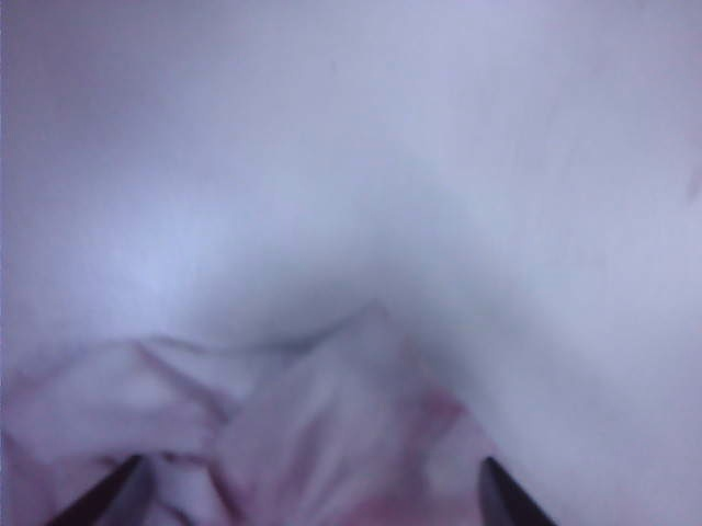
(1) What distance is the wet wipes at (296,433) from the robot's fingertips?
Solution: 0.020 meters.
